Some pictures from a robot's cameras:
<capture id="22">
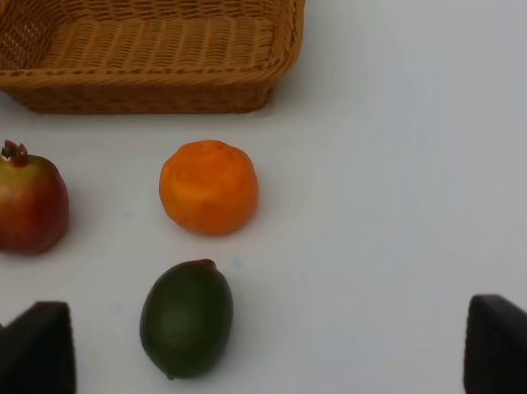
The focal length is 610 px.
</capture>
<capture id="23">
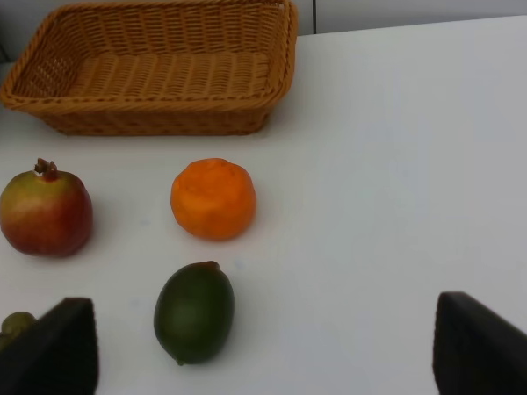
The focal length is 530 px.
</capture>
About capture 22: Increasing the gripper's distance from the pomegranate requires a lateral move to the right.
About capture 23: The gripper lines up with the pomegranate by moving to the left.
